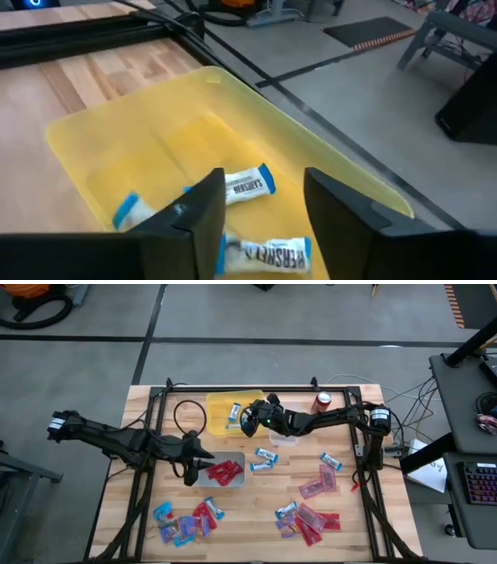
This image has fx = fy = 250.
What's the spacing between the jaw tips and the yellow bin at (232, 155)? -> 18.7 cm.
